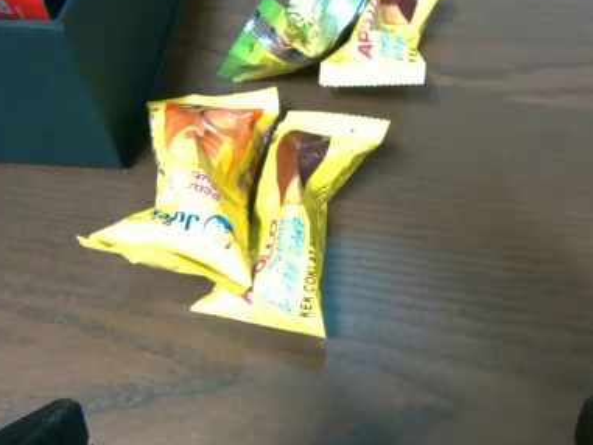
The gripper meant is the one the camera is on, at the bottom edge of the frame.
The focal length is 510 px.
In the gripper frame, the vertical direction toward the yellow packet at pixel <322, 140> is up.
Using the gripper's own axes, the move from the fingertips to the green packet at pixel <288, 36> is 1.9 centimeters left, 6.5 centimeters up and 20.8 centimeters forward.
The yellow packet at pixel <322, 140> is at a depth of 22.1 centimeters.
